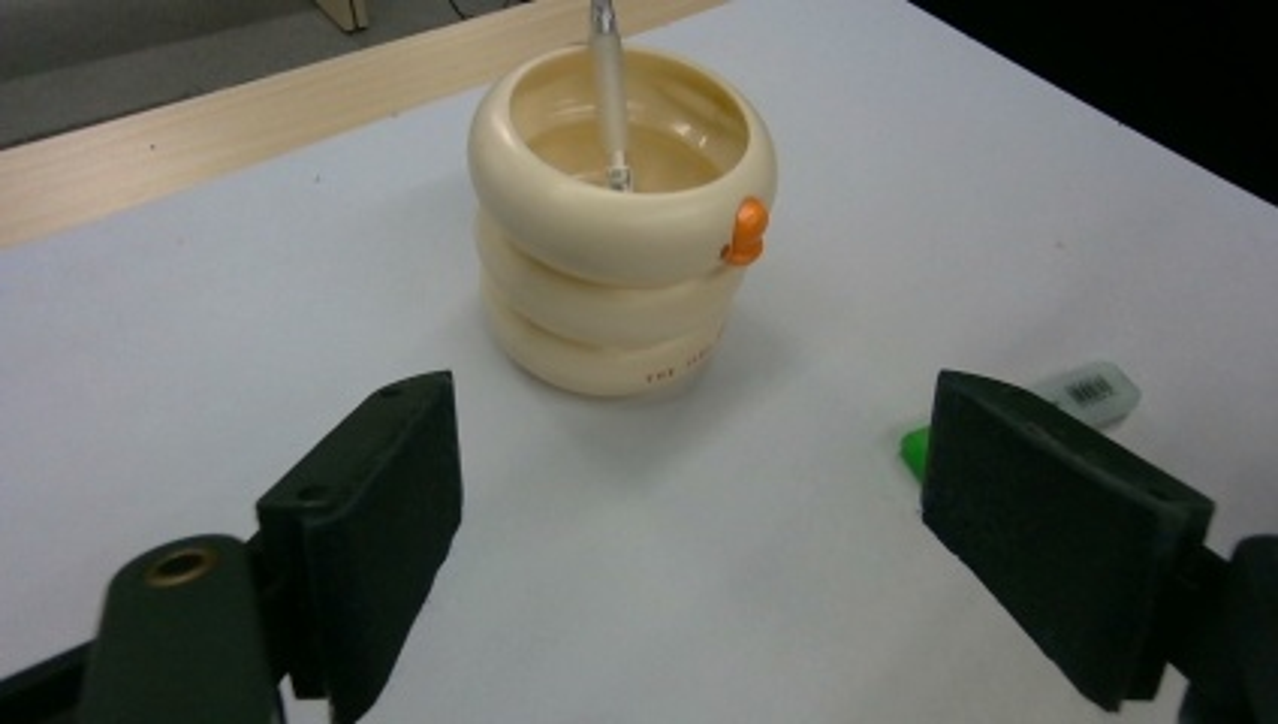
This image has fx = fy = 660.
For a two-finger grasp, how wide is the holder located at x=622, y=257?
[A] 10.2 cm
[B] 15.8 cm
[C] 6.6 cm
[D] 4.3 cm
A
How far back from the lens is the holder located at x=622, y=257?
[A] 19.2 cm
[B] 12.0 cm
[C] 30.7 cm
A
